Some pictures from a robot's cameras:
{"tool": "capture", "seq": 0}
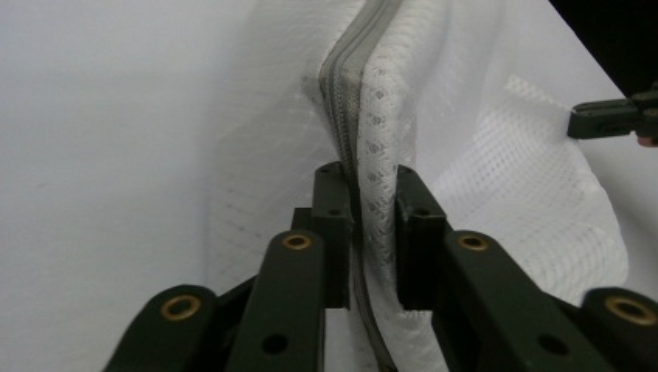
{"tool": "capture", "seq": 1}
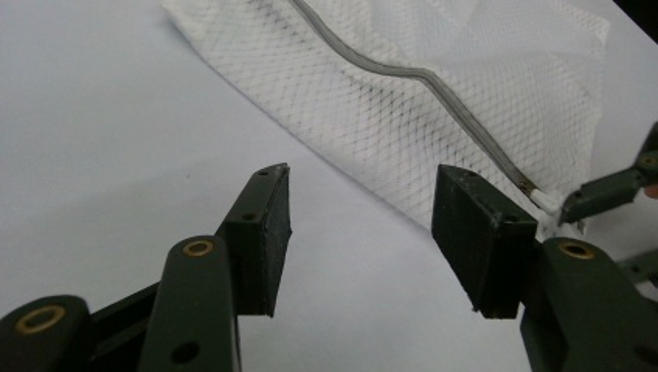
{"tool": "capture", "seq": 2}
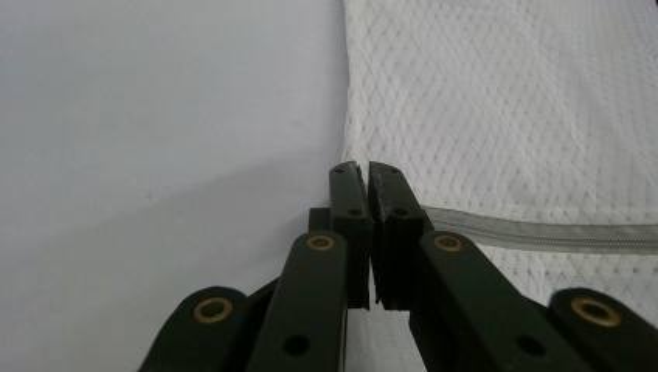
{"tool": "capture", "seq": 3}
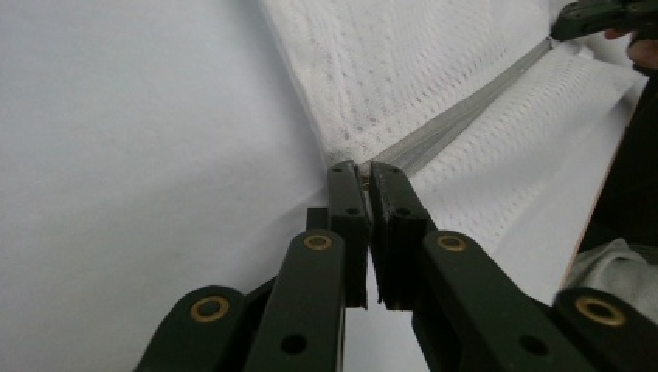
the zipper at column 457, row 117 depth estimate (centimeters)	19
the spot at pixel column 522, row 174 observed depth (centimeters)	21
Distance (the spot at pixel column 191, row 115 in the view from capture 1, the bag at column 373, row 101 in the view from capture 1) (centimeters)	11
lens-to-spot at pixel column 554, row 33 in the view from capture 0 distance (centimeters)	48
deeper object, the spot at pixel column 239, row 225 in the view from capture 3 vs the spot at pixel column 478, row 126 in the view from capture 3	spot at pixel column 478, row 126 in the view from capture 3
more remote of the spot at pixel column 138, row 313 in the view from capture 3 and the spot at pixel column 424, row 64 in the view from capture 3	spot at pixel column 424, row 64 in the view from capture 3
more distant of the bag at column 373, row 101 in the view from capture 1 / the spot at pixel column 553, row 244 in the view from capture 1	bag at column 373, row 101 in the view from capture 1
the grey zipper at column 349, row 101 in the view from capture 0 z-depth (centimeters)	10
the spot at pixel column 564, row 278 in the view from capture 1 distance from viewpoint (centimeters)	6
